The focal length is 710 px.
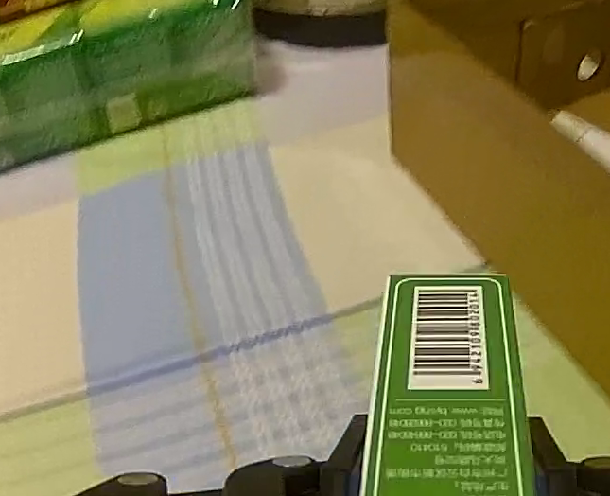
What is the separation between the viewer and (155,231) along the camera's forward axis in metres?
0.470

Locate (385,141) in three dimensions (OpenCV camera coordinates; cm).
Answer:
(5.8, -7.9, 51.6)

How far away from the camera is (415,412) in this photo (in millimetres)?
124

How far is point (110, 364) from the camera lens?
1.291 feet

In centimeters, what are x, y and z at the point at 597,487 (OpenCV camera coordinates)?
(4.5, 3.8, 10.0)

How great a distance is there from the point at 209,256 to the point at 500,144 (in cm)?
19.8

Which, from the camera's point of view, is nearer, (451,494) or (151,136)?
(451,494)

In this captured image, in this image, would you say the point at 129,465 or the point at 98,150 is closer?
the point at 129,465

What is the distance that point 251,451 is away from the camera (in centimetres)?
34.4

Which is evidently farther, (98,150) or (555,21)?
(98,150)

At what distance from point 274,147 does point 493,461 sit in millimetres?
432

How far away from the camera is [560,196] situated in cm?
30.9

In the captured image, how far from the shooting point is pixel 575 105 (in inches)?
20.78

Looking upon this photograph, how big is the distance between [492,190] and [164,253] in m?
0.212

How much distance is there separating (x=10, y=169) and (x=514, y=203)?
1.304ft

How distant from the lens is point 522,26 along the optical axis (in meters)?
0.459

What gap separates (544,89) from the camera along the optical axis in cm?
50.7
